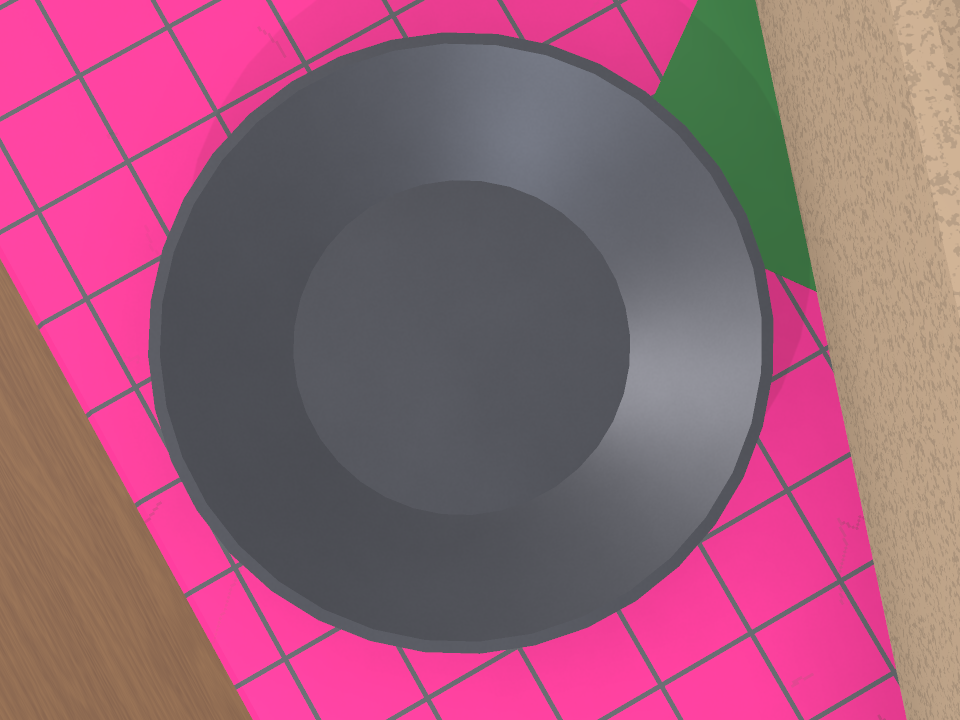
Q1. The spot at pixel (646, 45) is it farther from camera than the spot at pixel (824, 55)? Reply YES or NO.
A1. YES

Q2. what depth is the plate at (461, 343) at
A2. about 45.8cm

Q3. how far between the spot at pixel (824, 55) and the plate at (461, 343)
A3. about 12.0cm

Q4. Please tell me the depth of the spot at pixel (459, 335) as seen from the camera.
A4. about 45.9cm

Q5. Find the distance between the spot at pixel (275, 551) and the camera.
A5. about 43.6cm

Q6. I'd like the distance from the camera to the spot at pixel (372, 393).
A6. about 45.7cm

Q7. For this image, determine the depth of the spot at pixel (915, 611).
A7. about 42.2cm

